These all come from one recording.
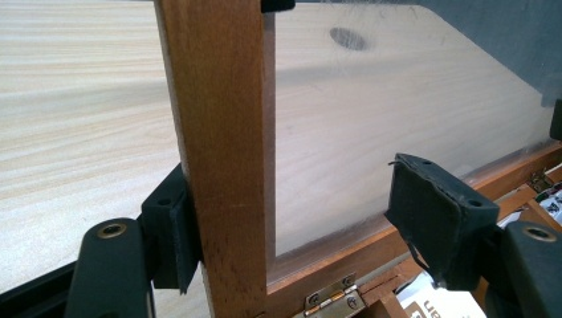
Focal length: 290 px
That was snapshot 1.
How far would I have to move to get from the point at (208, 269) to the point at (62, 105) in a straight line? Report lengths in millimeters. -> ~181 millimeters
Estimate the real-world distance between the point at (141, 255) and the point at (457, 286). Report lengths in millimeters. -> ~75 millimeters
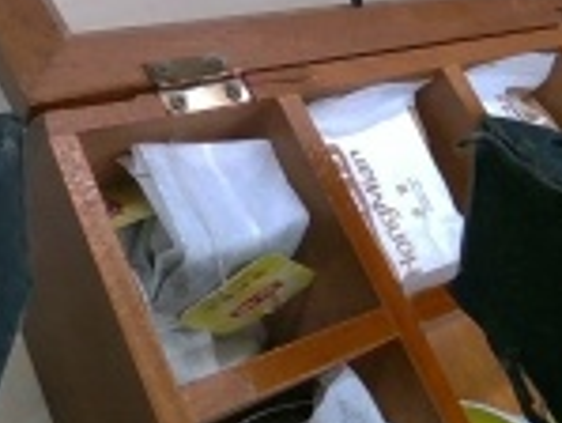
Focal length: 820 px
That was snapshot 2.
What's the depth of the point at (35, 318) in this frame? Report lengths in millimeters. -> ~188 millimeters
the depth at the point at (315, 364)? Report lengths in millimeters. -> ~173 millimeters
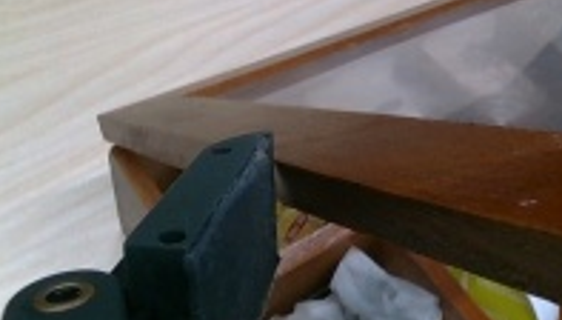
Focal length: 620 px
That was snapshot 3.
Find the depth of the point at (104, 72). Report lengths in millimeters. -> ~305 millimeters
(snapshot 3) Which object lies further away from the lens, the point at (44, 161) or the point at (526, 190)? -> The point at (44, 161)
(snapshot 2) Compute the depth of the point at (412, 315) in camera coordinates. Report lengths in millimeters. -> ~191 millimeters
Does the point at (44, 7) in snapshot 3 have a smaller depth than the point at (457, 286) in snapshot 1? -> No
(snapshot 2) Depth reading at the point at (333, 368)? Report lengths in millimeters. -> ~185 millimeters
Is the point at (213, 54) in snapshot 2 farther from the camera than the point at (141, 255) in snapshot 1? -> Yes
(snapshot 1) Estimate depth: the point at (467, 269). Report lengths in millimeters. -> ~70 millimeters
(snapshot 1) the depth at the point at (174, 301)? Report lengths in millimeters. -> ~139 millimeters
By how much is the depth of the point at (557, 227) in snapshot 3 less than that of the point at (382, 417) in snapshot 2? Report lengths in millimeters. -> 131 millimeters
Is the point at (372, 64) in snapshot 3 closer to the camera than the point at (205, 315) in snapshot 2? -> No
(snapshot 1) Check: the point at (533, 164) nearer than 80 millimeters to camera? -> No
